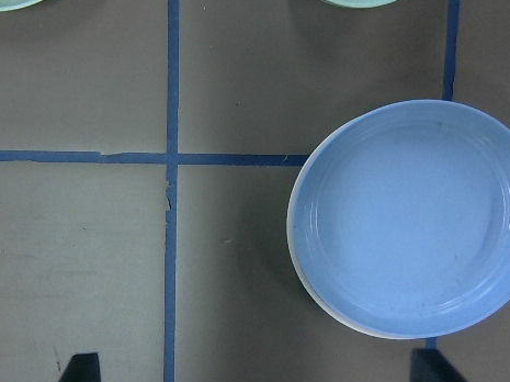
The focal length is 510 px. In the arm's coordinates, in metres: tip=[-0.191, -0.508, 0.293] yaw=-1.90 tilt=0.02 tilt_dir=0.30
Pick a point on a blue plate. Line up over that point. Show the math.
Blue plate: at (418, 213)
Where the gripper would land: (230, 214)
Error right in the image ≈ 0.167 m
Error up in the image ≈ 0.000 m
Image right, in the arm's axes = (cos(yaw), sin(yaw)) = (cos(-1.90), sin(-1.90)) = (-0.323, -0.946)
Image up, in the arm's axes = (-sin(yaw), cos(yaw)) = (0.946, -0.323)
Move = error right · image right + error up · image up = 0.167 · (-0.323, -0.946) + 0.000 · (0.946, -0.323) = (-0.054, -0.158) m
Target = tip + move = (-0.191, -0.508) + (-0.054, -0.158) = (-0.245, -0.666) m
Distance to move = √((-0.054)² + (-0.158)²) = 0.167 m
Lined up already (within 0.02 m)? 0.167 ≥ 0.02, so no
